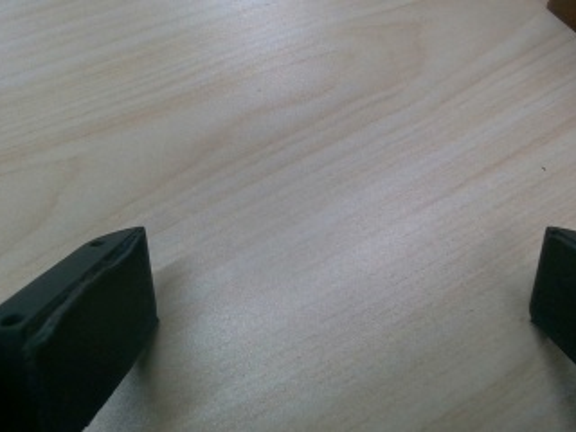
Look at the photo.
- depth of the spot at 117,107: 0.130 m
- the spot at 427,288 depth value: 0.099 m
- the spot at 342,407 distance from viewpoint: 0.087 m
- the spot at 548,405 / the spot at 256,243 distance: 0.079 m
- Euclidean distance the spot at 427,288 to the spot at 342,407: 0.036 m
